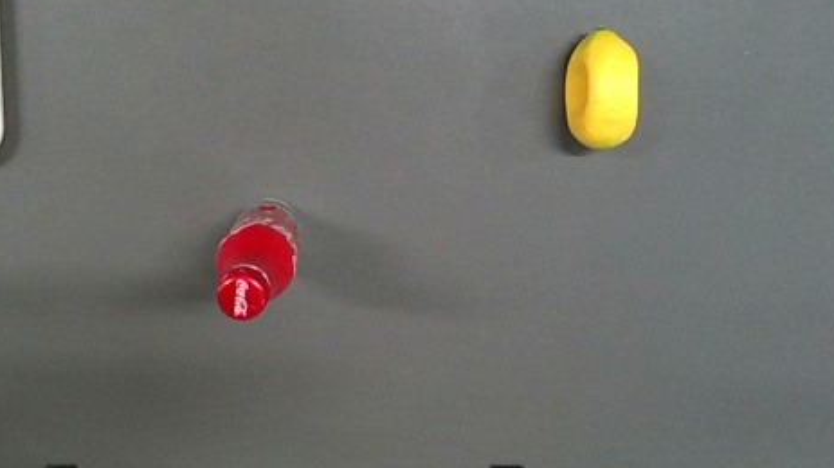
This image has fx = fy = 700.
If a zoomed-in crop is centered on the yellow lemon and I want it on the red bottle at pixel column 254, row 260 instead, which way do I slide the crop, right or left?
Left
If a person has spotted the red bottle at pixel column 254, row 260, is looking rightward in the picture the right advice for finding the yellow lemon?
Yes
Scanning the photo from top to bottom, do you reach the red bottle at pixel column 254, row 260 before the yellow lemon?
No
